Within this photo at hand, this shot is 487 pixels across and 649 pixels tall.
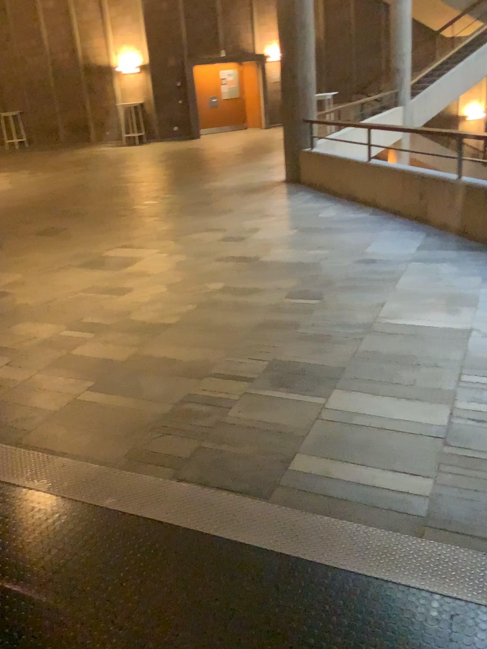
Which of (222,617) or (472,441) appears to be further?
(472,441)

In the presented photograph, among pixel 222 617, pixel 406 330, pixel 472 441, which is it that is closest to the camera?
pixel 222 617

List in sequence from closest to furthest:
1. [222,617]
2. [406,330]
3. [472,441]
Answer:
[222,617]
[472,441]
[406,330]

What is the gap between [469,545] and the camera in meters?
2.17

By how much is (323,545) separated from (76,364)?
2.19 metres

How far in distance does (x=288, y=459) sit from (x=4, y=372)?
2.04 m

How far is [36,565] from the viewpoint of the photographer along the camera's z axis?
217 centimetres

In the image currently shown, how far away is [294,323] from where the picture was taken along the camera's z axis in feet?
13.7

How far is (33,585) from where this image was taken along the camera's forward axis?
6.82ft

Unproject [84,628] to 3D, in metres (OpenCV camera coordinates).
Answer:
(-0.49, 0.94, 1.90)

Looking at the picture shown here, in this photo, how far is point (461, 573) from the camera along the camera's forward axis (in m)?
2.03

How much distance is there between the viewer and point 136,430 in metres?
3.06

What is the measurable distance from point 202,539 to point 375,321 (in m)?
2.25

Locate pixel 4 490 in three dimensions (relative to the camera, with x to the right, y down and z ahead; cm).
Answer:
(-103, 72, 263)

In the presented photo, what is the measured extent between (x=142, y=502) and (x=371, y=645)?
108cm

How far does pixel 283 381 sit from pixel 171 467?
3.06 feet

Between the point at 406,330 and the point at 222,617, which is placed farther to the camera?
the point at 406,330

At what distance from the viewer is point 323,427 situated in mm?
2961

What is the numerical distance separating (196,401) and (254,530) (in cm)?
109

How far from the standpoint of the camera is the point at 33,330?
4461 mm

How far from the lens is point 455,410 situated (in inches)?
118

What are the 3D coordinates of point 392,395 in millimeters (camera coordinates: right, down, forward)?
(771, 370, 3177)
